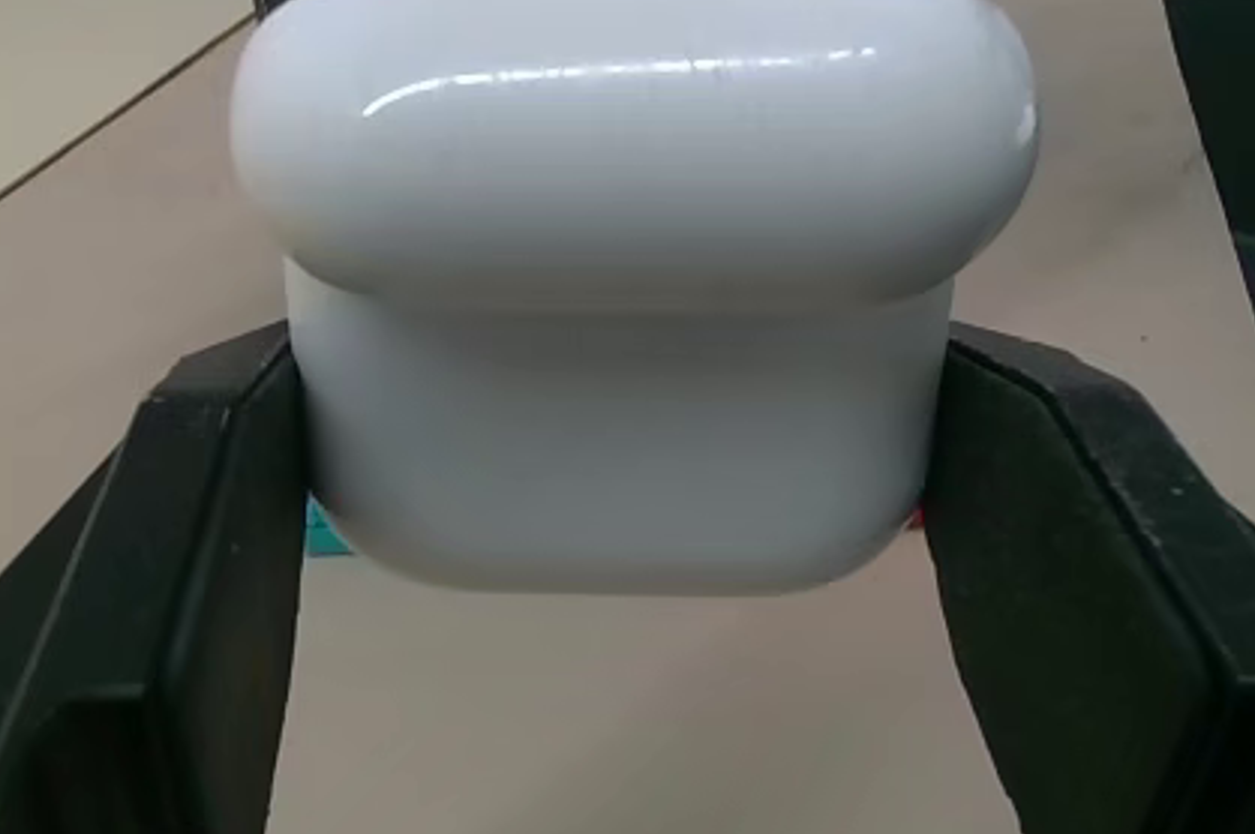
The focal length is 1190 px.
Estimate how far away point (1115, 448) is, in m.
0.071
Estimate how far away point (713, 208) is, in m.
0.072
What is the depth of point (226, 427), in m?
0.076
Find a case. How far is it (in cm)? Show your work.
Position in the image: (629, 292)
Endpoints: (287, 288), (954, 283)
Size in the image = √((954 - 287)² + (288 - 283)²) = 667 px
Real size ≈ 4.6 cm
Distance = focal length × real size / size in the image = 1190 × 4.6 / 667 = 8.2 cm
